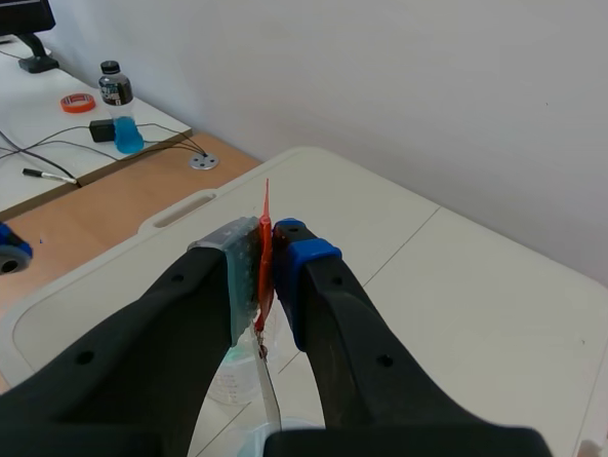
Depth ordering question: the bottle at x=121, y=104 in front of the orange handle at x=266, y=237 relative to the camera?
no
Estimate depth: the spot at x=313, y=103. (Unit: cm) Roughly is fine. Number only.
85
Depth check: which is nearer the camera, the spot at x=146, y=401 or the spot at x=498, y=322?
spot at x=146, y=401
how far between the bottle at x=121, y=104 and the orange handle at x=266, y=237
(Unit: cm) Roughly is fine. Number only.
100
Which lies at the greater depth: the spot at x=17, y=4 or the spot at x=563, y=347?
spot at x=17, y=4
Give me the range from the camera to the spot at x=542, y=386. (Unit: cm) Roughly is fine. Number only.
41
